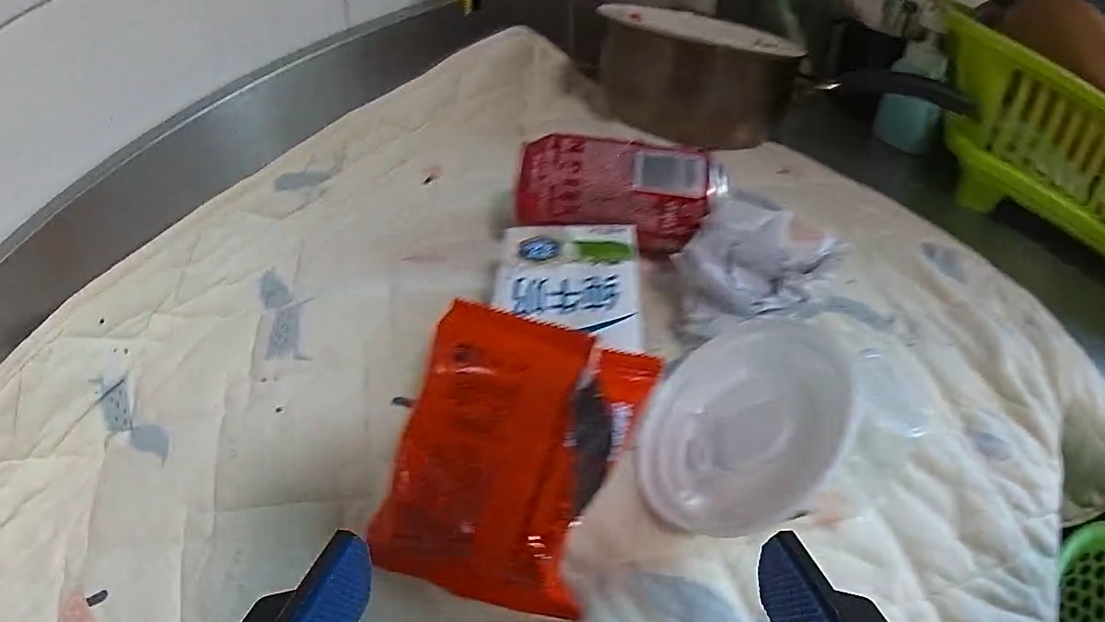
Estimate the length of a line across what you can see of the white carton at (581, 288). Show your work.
Physical span ≈ 6.5 cm
Edges: (492, 288), (640, 288)
Span in pixels = 640 - 492 = 148 px
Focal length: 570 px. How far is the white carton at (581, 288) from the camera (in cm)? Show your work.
Depth = focal length × physical span / span in pixels = 570 × 6.5 / 148 = 25.0 cm
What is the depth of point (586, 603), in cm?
19.9
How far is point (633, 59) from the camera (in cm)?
39.6
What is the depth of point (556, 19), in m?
0.518
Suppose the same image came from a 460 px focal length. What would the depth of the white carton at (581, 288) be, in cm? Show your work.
Depth = focal length × physical span / span in pixels = 460 × 6.5 / 148 = 20.2 cm
